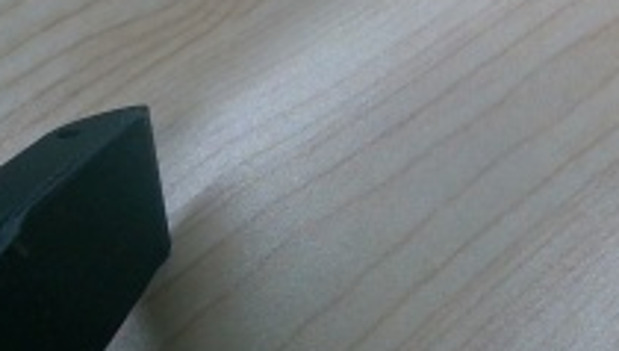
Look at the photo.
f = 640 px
pixel (140, 128) camera distance = 0.085 metres
camera-to-pixel (511, 95) distance = 0.112 metres
pixel (417, 240) depth = 0.107 metres
